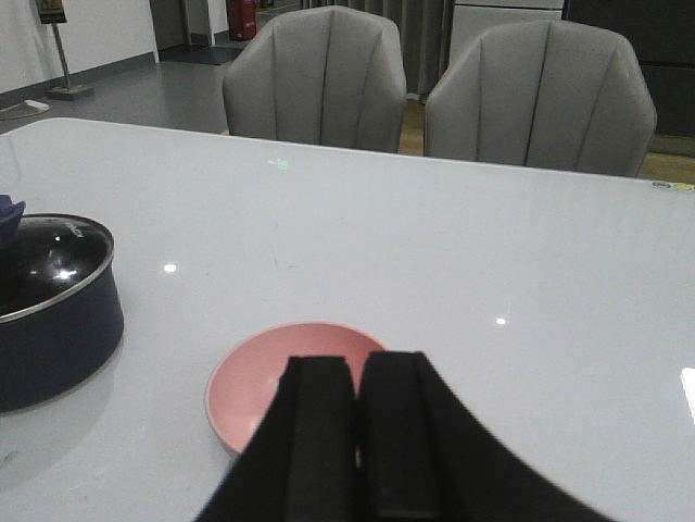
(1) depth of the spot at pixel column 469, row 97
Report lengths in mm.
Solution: 1229 mm
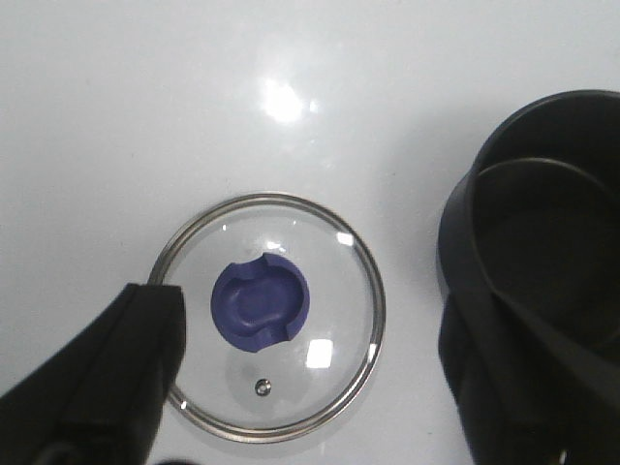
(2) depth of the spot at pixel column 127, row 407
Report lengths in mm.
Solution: 72 mm
